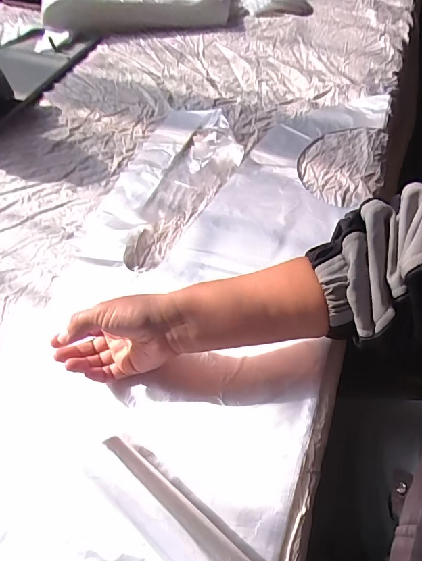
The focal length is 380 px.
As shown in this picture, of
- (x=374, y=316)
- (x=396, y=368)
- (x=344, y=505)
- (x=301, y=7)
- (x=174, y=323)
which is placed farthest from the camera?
(x=301, y=7)

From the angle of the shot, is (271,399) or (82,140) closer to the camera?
(271,399)

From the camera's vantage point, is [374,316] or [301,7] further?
[301,7]

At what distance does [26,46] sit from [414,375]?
989mm

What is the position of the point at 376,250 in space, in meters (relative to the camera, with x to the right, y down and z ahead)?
(0.125, -0.021, 0.284)

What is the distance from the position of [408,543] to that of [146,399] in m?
0.25

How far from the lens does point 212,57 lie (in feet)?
2.64

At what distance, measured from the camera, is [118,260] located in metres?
0.48

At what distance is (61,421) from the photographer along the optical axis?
0.36 m

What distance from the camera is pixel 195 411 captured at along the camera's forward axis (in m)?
0.35

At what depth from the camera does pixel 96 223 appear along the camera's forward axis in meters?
0.53

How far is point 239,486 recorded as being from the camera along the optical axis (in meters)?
0.29

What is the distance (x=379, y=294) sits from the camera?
280 mm

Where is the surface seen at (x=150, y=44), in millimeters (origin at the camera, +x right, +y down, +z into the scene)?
(-109, -449, 880)

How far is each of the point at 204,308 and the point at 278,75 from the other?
0.56 m

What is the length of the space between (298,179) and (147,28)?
575mm

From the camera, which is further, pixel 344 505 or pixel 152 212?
pixel 152 212

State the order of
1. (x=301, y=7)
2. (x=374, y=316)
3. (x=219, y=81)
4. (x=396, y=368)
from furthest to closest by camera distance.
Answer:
(x=301, y=7)
(x=219, y=81)
(x=396, y=368)
(x=374, y=316)

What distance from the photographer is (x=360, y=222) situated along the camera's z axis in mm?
299

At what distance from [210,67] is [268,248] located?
46.8 cm

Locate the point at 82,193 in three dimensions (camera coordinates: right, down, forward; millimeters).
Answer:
(-174, -112, 593)

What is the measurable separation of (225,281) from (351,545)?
320mm

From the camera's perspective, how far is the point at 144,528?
25.6cm
